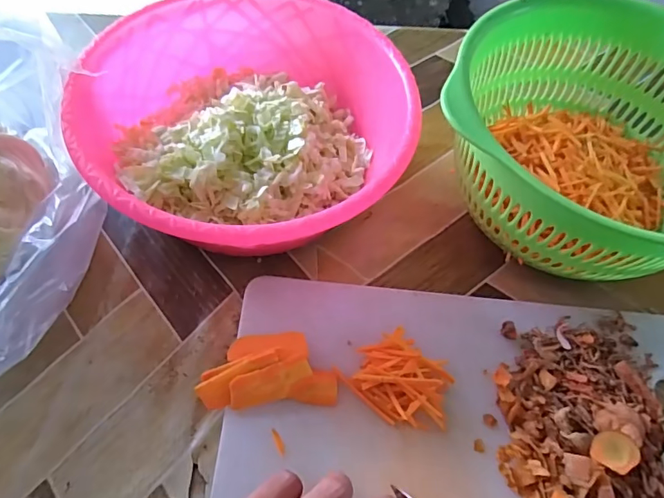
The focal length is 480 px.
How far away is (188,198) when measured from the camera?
13.10 inches

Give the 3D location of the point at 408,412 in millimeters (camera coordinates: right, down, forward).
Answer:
(47, 103, 300)

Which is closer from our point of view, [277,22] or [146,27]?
[146,27]

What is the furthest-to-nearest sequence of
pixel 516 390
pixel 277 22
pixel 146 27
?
pixel 277 22, pixel 146 27, pixel 516 390

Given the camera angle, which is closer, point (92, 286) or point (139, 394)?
point (139, 394)

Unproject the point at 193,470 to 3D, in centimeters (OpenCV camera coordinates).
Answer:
(-8.5, 13.6, 28.4)

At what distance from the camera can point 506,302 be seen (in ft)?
1.18

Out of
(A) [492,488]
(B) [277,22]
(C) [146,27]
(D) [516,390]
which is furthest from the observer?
(B) [277,22]

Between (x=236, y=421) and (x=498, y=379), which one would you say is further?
(x=498, y=379)

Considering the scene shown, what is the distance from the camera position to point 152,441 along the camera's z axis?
29.0 centimetres

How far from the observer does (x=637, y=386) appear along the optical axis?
32.7cm

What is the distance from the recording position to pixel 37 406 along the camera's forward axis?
0.955 feet

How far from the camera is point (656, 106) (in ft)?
1.32

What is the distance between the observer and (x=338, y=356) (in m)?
0.33

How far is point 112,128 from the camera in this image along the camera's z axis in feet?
1.16

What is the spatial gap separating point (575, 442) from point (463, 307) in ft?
0.35

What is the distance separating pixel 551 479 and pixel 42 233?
0.34 meters

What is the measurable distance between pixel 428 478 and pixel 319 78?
1.103 ft

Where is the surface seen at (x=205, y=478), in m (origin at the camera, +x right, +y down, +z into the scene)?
(-0.078, 0.140, 0.283)

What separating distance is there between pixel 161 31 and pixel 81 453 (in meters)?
0.32

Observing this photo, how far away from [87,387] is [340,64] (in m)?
0.32

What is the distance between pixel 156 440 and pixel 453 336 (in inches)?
8.29

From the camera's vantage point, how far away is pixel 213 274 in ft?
1.16
